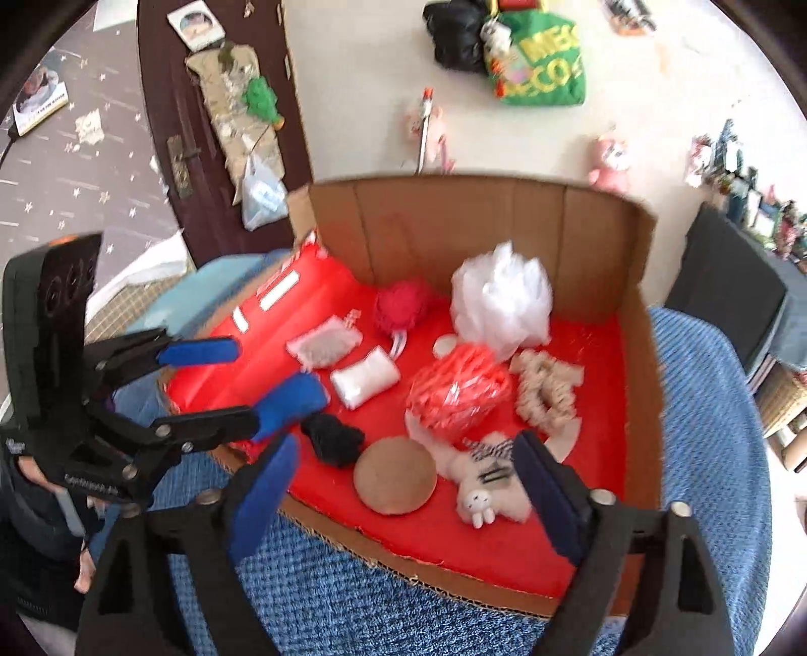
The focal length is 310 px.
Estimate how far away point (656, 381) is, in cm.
13.1
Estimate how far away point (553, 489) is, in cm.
7.5
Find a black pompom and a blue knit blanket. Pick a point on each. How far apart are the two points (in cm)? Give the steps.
Black pompom: at (337, 442), depth ~ 18.8 cm
Blue knit blanket: at (321, 602), depth ~ 13.6 cm
Gap in the image plane ~ 9.4 cm
Depth gap = 18.8 - 13.6 = 5.2 cm
Straight-line distance = sqrt(gap in the image plane**2 + depth gap**2) = sqrt(9.4**2 + 5.2**2) = 10.7 cm
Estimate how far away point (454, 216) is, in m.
0.269
